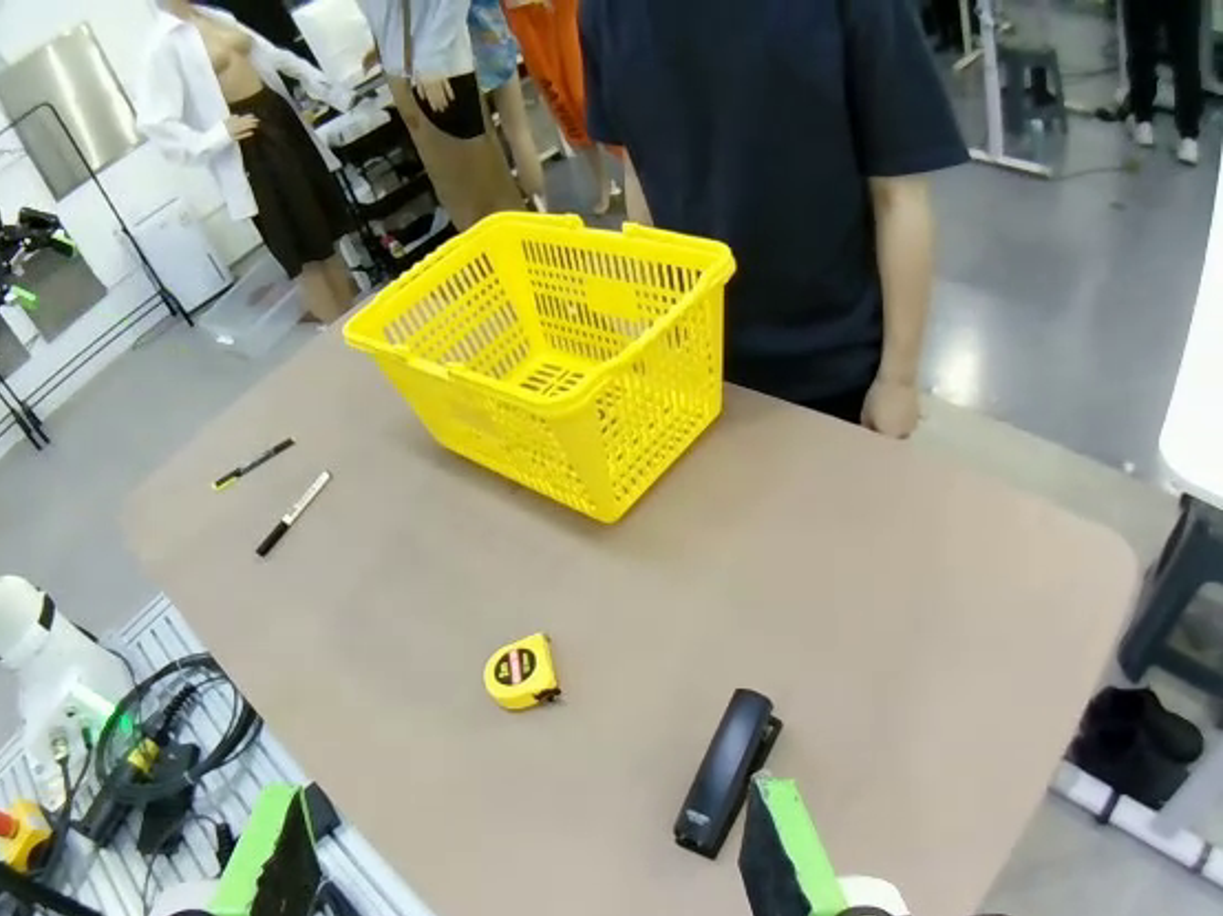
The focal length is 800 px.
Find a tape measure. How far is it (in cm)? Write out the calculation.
Location: (519, 678)
Endpoints: (486, 686), (553, 664)
Span in pixels = sqrt((553 - 486)^2 + (686 - 664)^2) = 71 px
Physical span ≈ 5.9 cm
Depth = focal length * physical span / span in pixels = 800 * 5.9 / 71 = 66.5 cm
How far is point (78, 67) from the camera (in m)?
3.17
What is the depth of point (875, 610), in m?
0.61
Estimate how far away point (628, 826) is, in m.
0.56
